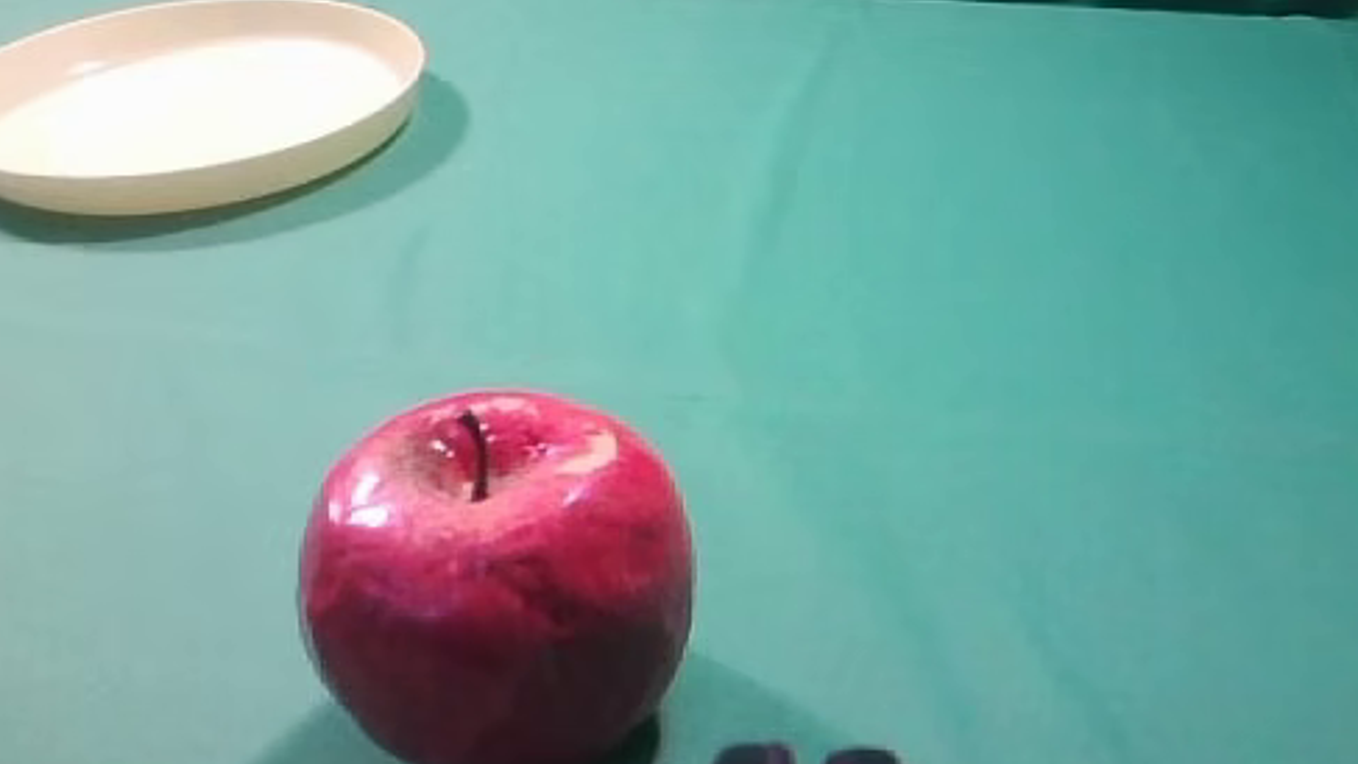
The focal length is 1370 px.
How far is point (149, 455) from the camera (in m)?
0.39
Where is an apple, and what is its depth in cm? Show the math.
Pixel: (497, 545)
Endpoints: (299, 585), (692, 585)
Size in pixels = 692 - 299 = 393 px
Actual size: about 7.6 cm
Depth = focal length * actual size / size in pixels = 1370 * 7.6 / 393 = 26.5 cm
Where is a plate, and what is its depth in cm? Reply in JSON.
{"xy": [193, 104], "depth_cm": 57.5}
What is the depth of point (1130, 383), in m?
0.41
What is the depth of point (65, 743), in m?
0.31
